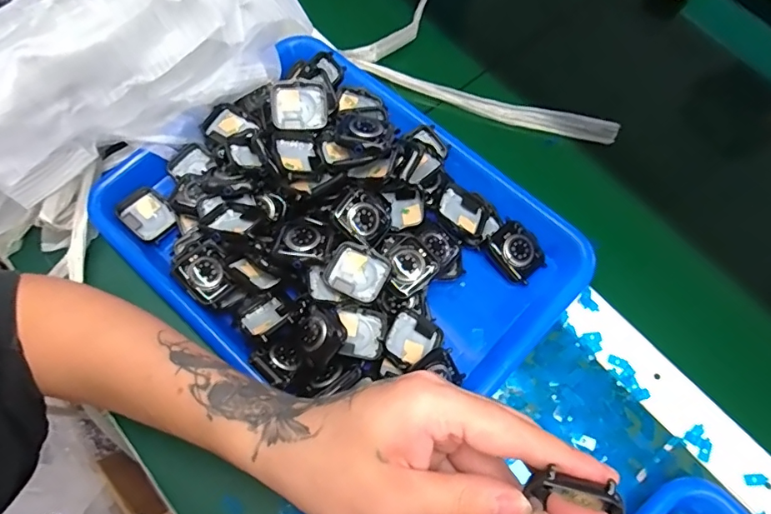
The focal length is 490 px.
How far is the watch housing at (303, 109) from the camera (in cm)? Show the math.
Endpoints: (270, 106), (328, 107)
Physical size ≈ 4.6 cm
Size in pixels = √((328 − 270)² + (107 − 106)²) = 58 px
Depth = focal length × physical size / size in pixels = 490 × 4.6 / 58 = 38.9 cm
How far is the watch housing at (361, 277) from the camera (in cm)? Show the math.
Endpoints: (331, 258), (382, 287)
Physical size ≈ 4.2 cm
Size in pixels = √((382 − 331)² + (287 − 258)²) = 59 px
Depth = focal length × physical size / size in pixels = 490 × 4.2 / 59 = 34.9 cm
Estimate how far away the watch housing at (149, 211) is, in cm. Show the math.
Endpoints: (130, 195), (162, 234)
Physical size ≈ 4.1 cm
Size in pixels = √((162 − 130)² + (234 − 195)²) = 50 px
Depth = focal length × physical size / size in pixels = 490 × 4.1 / 50 = 40.2 cm
